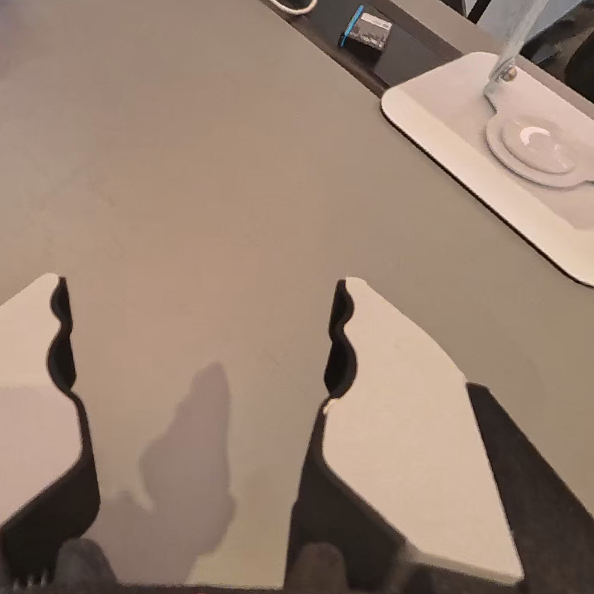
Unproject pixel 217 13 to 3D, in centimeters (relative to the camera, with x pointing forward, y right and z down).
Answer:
(42.3, -8.1, -26.2)

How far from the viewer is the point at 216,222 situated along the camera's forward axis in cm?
30.5

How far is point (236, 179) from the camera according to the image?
328 millimetres

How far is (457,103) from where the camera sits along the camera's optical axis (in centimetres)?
43.6

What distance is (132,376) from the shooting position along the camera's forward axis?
0.236 meters

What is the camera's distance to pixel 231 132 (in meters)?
0.351

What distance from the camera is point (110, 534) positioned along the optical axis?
0.197 metres

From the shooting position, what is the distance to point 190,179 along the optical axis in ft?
1.039

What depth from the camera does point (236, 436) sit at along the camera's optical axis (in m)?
0.238

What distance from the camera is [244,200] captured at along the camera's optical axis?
321 millimetres

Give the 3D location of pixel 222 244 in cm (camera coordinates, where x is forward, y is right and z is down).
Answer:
(29.7, -5.4, -3.4)

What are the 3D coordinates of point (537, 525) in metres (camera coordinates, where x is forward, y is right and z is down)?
(0.071, 0.031, 0.032)
